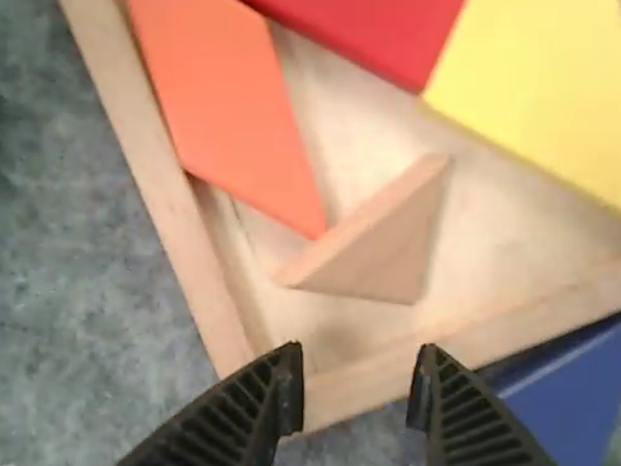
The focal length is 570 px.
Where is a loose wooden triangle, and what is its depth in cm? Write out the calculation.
Position in the image: (373, 241)
Edges: (355, 209), (421, 294)
Span in pixels = sqrt((421 - 355)^2 + (294 - 209)^2) = 108 px
Real span: about 2.5 cm
Depth = focal length * real span / span in pixels = 570 * 2.5 / 108 = 13.2 cm
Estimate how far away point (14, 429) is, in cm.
12.8
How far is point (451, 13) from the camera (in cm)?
12.1
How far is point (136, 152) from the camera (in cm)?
11.8
